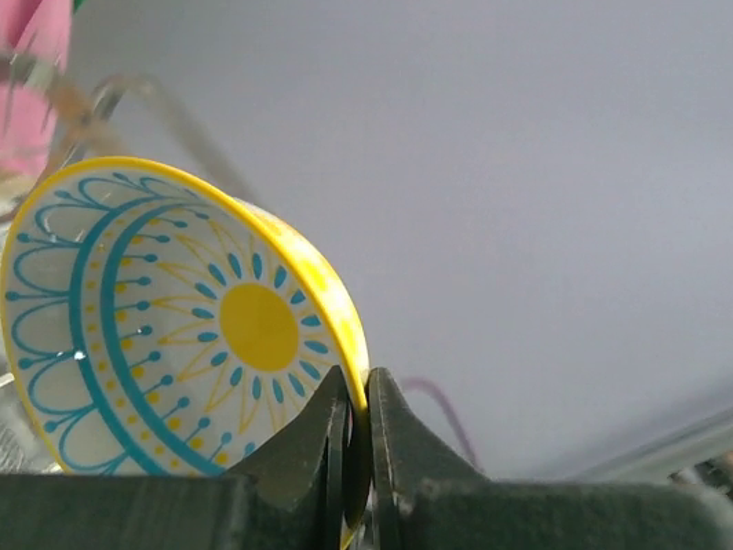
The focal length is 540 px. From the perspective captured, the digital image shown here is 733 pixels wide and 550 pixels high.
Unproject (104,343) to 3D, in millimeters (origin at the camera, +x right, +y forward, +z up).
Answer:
(-88, 179, -23)

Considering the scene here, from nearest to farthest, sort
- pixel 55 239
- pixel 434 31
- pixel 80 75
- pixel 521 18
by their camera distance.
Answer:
pixel 55 239 → pixel 521 18 → pixel 434 31 → pixel 80 75

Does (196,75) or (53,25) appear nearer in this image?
(53,25)

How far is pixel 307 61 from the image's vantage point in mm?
575

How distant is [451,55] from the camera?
1.712 feet

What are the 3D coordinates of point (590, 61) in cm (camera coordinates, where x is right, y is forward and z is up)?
(20.2, 48.2, 19.3)

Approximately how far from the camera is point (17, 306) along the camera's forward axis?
0.165 metres

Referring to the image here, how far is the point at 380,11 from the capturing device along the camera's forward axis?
527 millimetres

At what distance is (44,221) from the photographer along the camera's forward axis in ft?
0.506

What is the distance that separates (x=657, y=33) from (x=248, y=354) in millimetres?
463

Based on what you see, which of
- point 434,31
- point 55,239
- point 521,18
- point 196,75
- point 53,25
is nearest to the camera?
point 55,239

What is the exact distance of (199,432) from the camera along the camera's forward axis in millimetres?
177

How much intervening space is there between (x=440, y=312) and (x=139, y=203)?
0.529m

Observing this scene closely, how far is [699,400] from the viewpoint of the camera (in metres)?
0.601

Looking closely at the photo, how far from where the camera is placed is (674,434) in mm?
612

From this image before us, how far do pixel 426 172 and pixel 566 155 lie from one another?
145 millimetres

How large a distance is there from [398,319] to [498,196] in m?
0.201

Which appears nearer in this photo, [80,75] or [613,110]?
[613,110]

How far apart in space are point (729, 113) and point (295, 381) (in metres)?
0.488

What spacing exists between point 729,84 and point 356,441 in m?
0.510

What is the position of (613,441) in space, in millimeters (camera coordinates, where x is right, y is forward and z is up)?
(310, 663, -209)

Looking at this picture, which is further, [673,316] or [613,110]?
[673,316]

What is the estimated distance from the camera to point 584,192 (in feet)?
1.774
